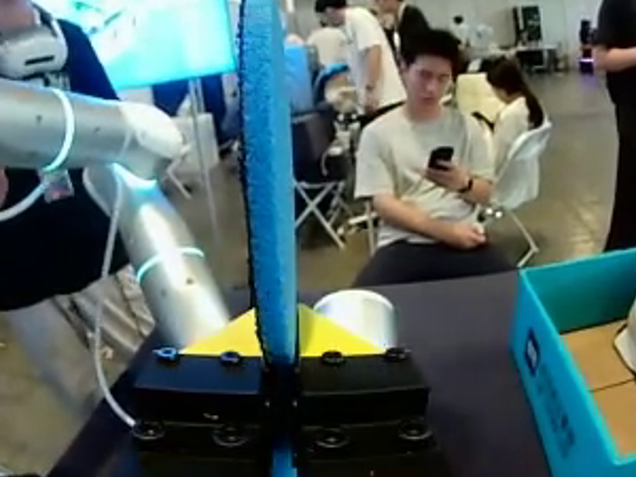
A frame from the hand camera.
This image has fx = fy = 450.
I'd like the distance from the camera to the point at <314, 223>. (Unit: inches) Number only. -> 125.2
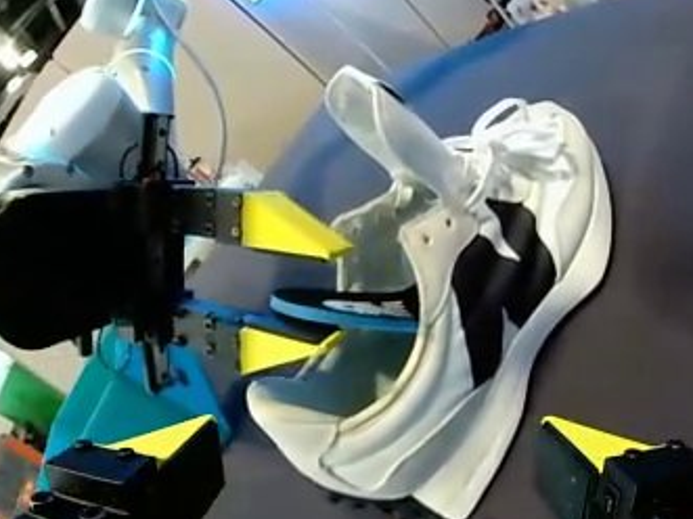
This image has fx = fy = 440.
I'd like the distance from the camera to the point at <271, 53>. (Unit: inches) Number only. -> 82.3
